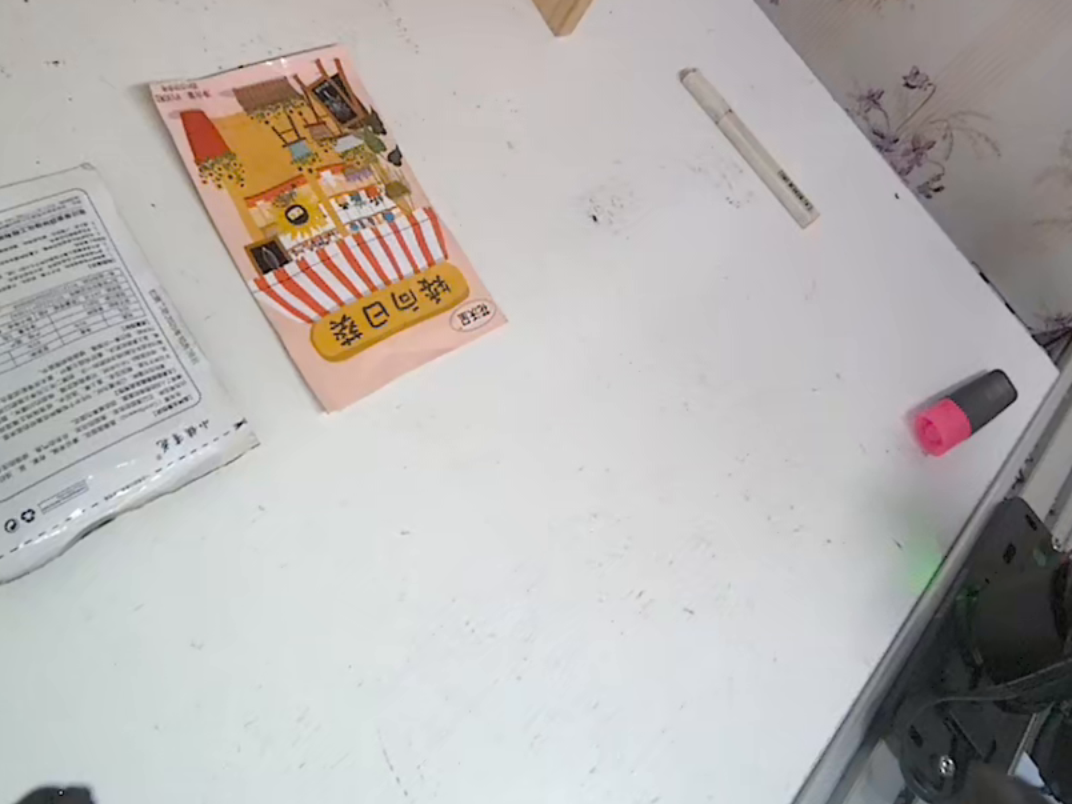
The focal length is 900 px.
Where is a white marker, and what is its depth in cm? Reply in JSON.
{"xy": [703, 90], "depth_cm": 62.6}
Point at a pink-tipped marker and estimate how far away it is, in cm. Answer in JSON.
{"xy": [952, 418], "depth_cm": 57.2}
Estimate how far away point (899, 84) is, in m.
0.754
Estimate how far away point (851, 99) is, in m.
0.784
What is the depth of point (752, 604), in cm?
46.1
